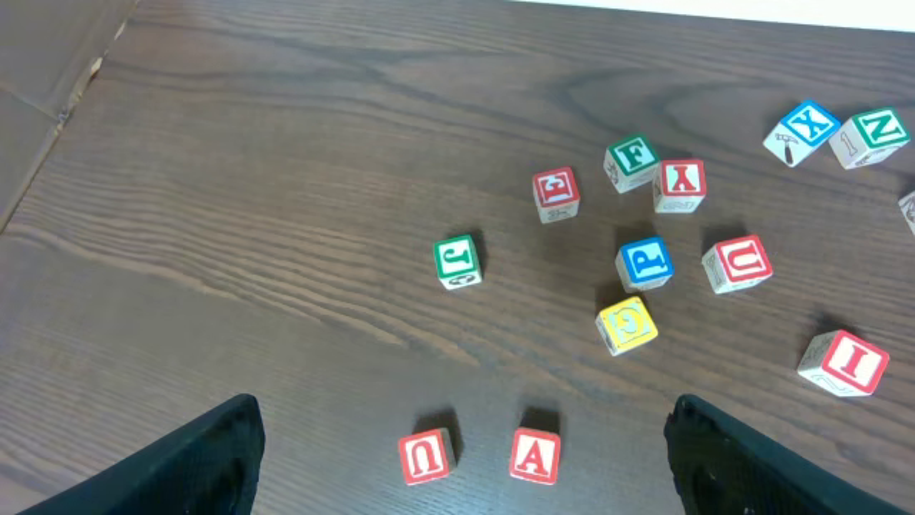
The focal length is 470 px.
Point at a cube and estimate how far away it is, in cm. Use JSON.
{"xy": [808, 126], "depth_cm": 33.9}
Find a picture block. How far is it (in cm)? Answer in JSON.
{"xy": [558, 198], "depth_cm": 35.4}
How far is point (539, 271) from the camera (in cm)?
37.1
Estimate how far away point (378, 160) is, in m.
0.429
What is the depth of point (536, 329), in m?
0.357
